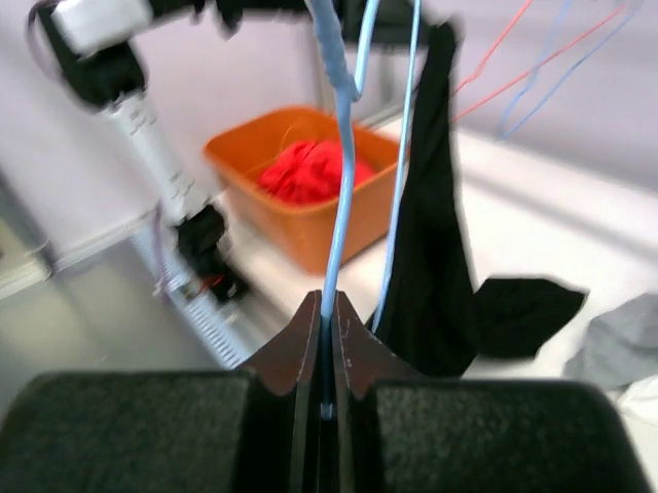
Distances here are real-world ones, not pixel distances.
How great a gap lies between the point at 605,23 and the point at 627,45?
0.059 metres

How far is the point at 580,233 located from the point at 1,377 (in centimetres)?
102.8

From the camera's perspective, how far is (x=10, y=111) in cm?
70.0

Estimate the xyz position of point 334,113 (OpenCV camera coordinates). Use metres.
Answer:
(0.012, -0.353, 1.021)

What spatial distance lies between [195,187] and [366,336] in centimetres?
60.3

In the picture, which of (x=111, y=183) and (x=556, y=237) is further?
(x=111, y=183)

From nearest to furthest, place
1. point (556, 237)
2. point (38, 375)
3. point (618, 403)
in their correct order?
point (618, 403) → point (38, 375) → point (556, 237)

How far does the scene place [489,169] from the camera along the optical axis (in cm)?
92.5

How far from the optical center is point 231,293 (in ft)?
2.328

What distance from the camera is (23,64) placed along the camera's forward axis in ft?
2.237

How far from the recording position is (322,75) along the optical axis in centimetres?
95.2

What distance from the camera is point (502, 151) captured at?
0.977m

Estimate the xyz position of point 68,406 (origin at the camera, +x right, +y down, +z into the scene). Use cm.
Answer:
(-2.1, 1.2, 3.2)

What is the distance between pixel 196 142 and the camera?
0.943m

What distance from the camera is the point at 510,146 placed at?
39.10 inches

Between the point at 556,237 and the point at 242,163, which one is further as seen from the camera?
the point at 242,163

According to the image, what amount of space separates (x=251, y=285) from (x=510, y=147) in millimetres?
719

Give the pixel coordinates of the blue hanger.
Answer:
(345, 187)
